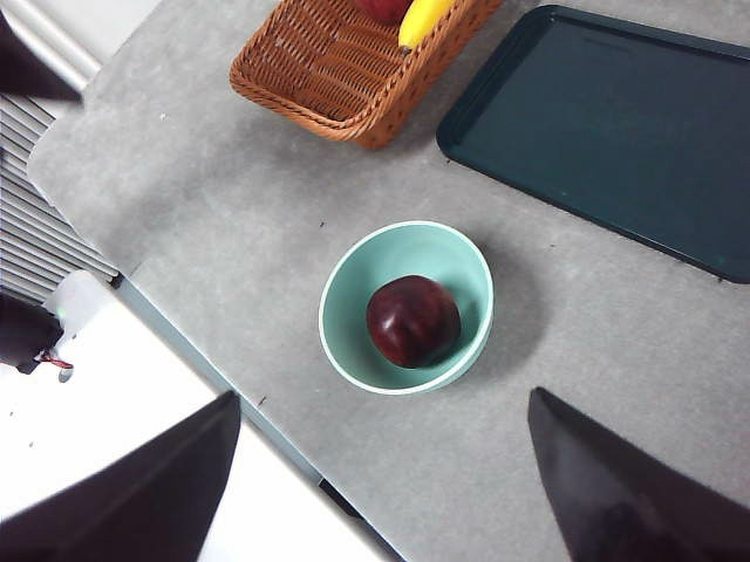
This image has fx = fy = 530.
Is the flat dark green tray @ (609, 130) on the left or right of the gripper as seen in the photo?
right
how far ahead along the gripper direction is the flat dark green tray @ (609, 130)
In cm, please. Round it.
30
